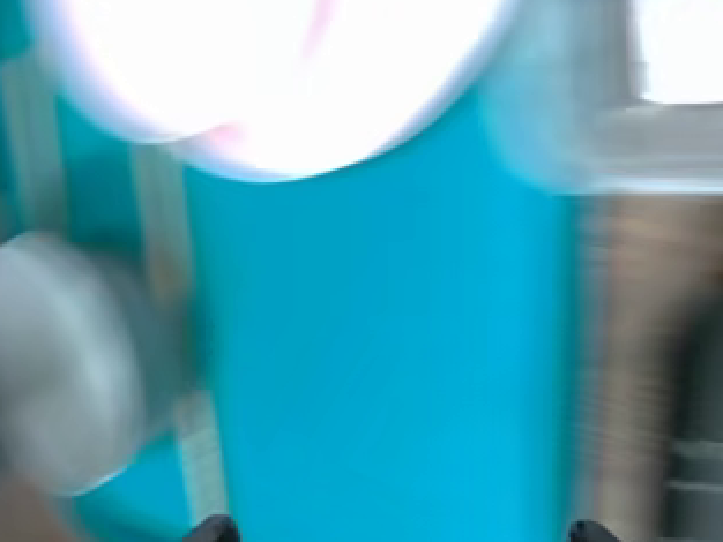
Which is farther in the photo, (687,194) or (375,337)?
(375,337)

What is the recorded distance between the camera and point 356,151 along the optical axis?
0.27 meters

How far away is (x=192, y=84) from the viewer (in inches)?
11.77

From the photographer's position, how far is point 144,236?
369mm

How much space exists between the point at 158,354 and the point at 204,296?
0.03 m

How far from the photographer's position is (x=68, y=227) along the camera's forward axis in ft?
1.30

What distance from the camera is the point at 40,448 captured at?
36.6 centimetres

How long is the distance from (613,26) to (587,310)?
96 millimetres

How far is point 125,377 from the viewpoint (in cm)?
32.8

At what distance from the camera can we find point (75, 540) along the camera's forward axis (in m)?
0.46

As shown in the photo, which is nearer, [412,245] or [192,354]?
[412,245]

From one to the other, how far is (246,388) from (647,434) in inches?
7.22

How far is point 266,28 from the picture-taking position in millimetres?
294

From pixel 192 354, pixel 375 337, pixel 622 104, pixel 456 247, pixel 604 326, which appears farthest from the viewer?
pixel 192 354

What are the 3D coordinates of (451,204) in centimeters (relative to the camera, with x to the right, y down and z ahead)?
(3.4, -2.5, 28.2)

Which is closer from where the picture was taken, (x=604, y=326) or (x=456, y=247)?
(x=604, y=326)

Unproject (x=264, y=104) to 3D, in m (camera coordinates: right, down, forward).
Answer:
(-0.039, -0.067, 0.307)

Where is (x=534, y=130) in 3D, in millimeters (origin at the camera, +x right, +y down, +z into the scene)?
(60, -49, 257)

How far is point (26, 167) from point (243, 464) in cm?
19.3

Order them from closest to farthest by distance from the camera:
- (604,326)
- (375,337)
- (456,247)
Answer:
1. (604,326)
2. (456,247)
3. (375,337)

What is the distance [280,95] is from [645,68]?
141mm

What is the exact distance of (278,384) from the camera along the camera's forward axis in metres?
0.35

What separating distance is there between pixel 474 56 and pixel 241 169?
10.6 centimetres
